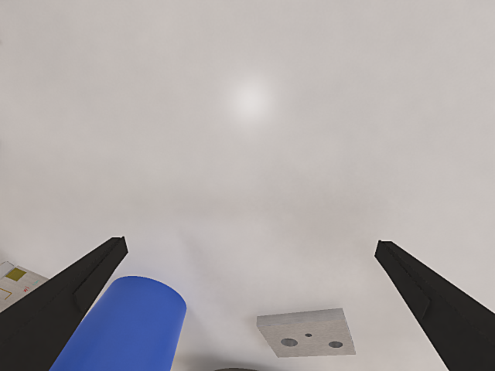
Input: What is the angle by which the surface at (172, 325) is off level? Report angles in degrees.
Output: 86
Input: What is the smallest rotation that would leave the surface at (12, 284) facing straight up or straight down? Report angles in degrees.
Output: 90
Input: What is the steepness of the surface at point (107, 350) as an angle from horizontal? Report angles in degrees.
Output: 87
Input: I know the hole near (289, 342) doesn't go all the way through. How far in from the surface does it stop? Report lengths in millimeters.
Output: 5
